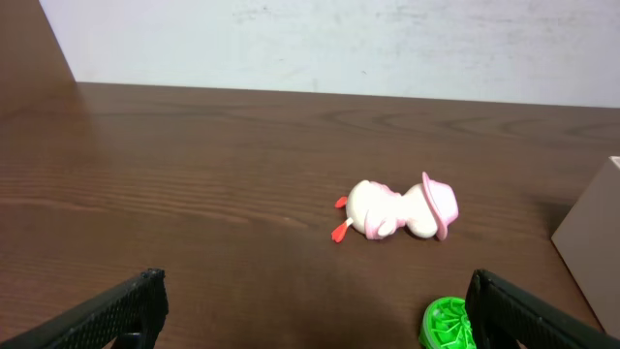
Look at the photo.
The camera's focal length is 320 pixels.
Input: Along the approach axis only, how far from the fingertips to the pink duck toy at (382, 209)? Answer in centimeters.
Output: about 18.3 cm
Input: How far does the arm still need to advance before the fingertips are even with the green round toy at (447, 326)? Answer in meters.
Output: about 0.080 m
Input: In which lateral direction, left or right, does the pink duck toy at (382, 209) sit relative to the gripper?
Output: right
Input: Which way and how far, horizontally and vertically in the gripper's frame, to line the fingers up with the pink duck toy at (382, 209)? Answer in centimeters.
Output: right: 6.6 cm, down: 8.9 cm
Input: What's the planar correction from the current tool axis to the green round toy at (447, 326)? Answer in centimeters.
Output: right: 9.6 cm, down: 12.0 cm
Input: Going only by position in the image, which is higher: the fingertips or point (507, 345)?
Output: the fingertips
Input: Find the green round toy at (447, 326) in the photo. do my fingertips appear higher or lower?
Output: higher
